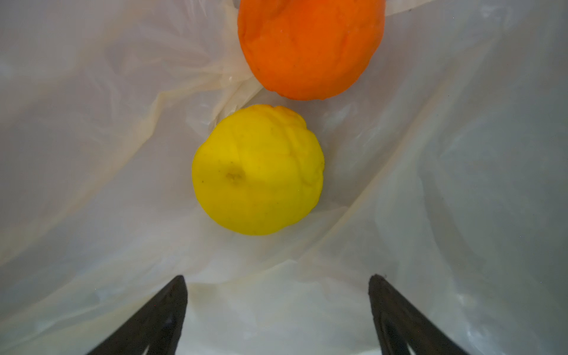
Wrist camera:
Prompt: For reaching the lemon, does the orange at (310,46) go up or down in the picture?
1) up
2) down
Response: 2

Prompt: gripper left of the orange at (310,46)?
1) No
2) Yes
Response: 2

